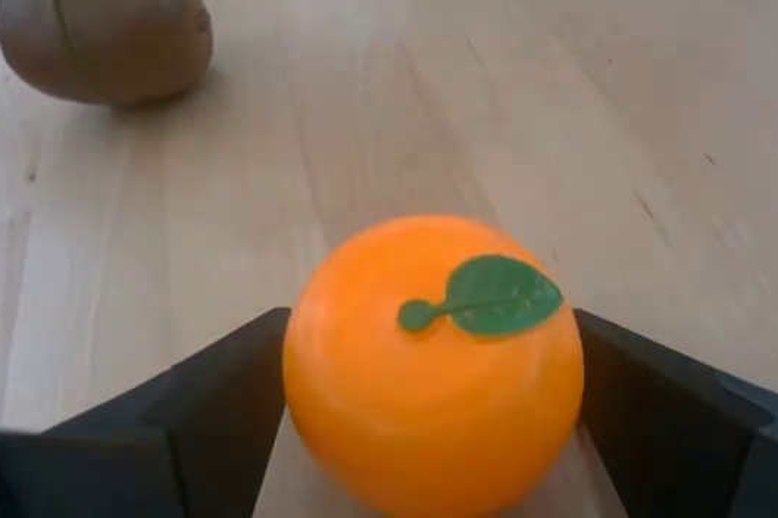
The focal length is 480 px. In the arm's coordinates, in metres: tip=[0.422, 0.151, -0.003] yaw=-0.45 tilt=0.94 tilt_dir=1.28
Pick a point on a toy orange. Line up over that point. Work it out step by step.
Toy orange: pixel (430, 362)
Spot straight below the gripper: (438, 328)
Error right in the picture ≈ 0.003 m
Error up in the picture ≈ -0.020 m
Picture right, in the arm's axes = (cos(yaw), sin(yaw)) = (cos(-0.45), sin(-0.45)) = (0.900, -0.435)
Picture up, in the arm's axes = (-sin(yaw), cos(yaw)) = (0.435, 0.900)
Move = error right × picture right + error up × picture up = 0.003 × (0.900, -0.435) + (-0.020) × (0.435, 0.900) = (-0.006, -0.019) m
New position = tip + move = (0.422, 0.151) + (-0.006, -0.019) = (0.416, 0.132) m
Length of the move = √((-0.006)² + (-0.019)²) = 0.01992 m
Lined up before moving (within 0.02 m)? 0.01992 < 0.02, so yes
